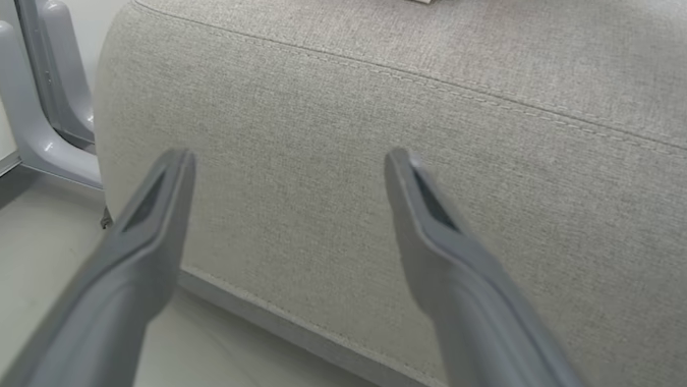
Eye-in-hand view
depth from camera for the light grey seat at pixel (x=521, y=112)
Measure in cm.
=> 27.1
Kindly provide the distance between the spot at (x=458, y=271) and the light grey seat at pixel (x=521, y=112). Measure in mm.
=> 219
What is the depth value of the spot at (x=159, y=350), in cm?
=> 51.3
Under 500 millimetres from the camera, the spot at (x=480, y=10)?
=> Yes
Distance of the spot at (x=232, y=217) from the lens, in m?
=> 0.371
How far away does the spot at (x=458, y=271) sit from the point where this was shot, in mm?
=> 74
